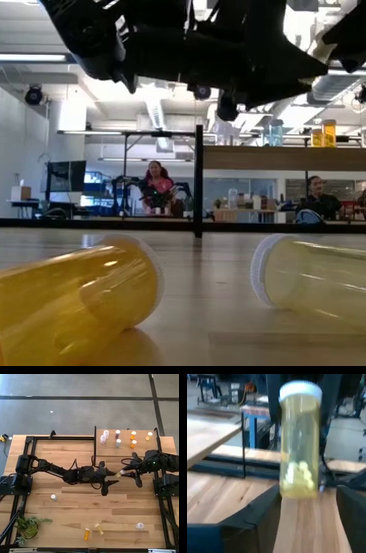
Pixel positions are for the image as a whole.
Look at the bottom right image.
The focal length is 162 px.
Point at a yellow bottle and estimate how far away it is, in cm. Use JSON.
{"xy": [299, 444], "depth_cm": 9.4}
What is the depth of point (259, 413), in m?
1.345
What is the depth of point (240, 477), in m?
0.444
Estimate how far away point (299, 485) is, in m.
0.091
